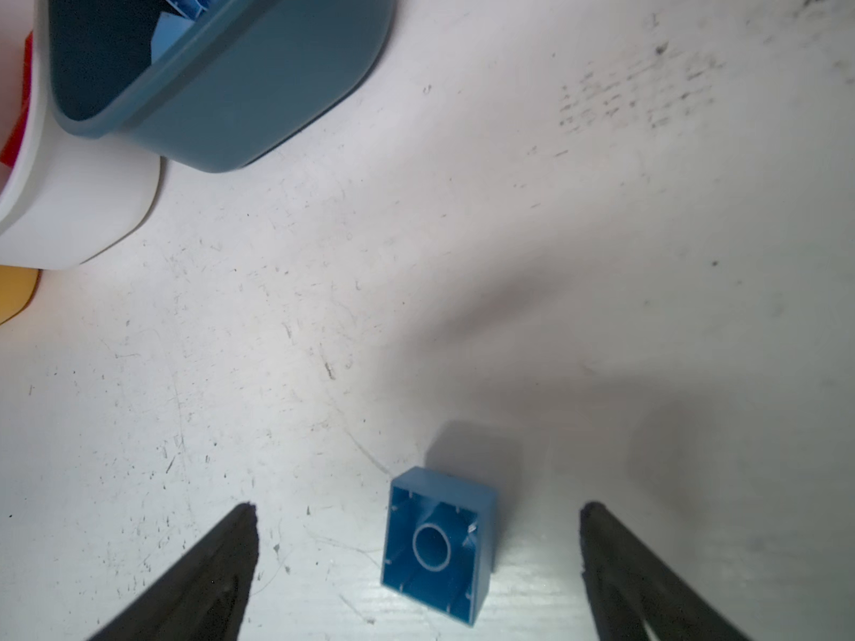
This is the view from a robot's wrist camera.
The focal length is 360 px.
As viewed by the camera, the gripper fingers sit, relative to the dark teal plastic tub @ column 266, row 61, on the right.
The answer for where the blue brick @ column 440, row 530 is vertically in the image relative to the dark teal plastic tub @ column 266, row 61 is down.
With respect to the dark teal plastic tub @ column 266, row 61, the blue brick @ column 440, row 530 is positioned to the right in the frame.
